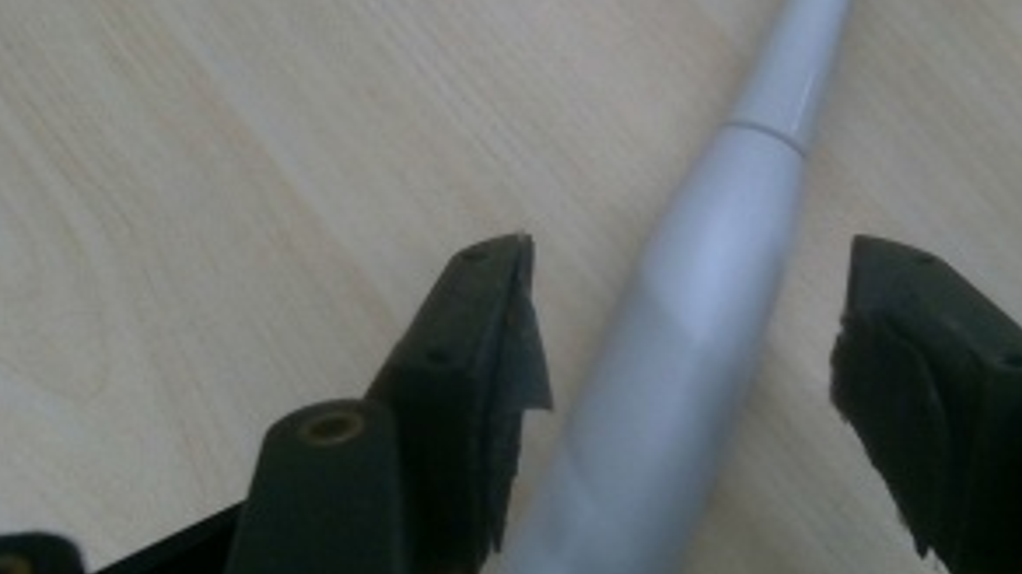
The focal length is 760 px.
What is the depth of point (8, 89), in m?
0.14
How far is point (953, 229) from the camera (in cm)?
14.2
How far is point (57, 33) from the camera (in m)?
0.15
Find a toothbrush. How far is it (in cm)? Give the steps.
Position in the image: (701, 330)
Edge pixels: (658, 227), (782, 275)
Size in the image = √((782 - 658)² + (275 - 227)²) = 133 px
True size ≈ 2.3 cm
Distance = focal length · true size / size in the image = 760 · 2.3 / 133 = 13.1 cm
